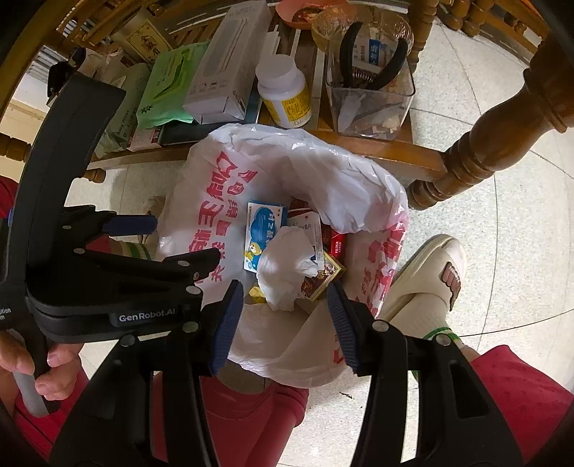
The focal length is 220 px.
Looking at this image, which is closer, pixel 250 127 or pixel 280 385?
pixel 250 127

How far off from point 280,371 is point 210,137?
24.3 cm

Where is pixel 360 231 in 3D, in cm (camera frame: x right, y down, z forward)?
(8.9, 0.2, 25.9)

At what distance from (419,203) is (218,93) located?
34.2 cm

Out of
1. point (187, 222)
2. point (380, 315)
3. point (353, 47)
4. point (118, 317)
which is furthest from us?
point (380, 315)

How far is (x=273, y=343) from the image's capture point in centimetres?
22.1

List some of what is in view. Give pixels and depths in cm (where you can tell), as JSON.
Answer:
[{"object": "turned leg", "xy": [477, 158]}, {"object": "low wooden table", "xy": [359, 144], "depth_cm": 22.8}, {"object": "pale tiled floor", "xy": [502, 180]}]

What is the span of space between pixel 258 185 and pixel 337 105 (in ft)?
0.526

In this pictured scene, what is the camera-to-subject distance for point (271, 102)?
0.193m

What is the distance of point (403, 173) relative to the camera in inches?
9.77

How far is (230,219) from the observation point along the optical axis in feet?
0.982

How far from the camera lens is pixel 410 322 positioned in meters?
0.267

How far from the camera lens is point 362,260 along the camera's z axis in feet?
0.769

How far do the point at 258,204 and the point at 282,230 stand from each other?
0.190ft

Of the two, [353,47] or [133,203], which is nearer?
[353,47]

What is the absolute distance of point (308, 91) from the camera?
0.203 metres

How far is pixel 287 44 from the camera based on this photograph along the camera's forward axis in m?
0.265

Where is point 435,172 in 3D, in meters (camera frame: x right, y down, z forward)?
(0.178, -0.069, 0.215)
